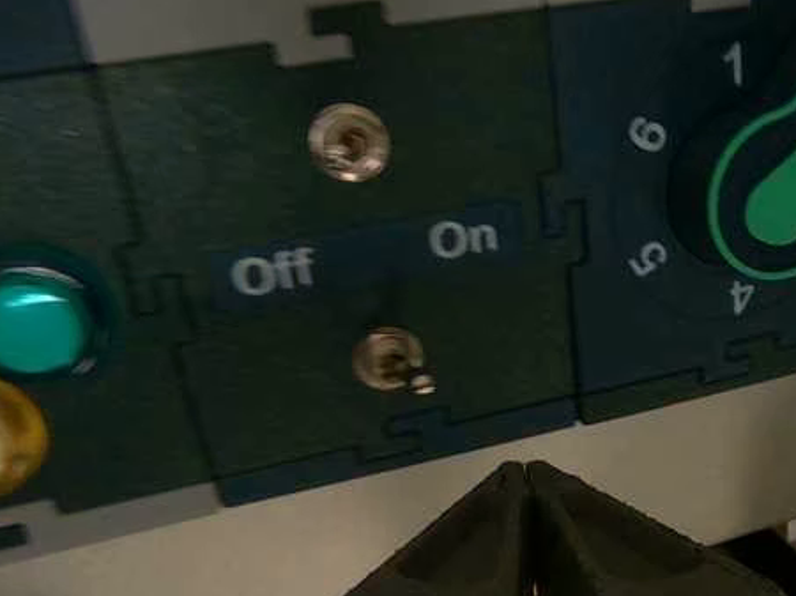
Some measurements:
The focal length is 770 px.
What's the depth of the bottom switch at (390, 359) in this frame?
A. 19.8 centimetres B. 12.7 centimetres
A
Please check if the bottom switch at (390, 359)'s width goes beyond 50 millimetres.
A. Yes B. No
B
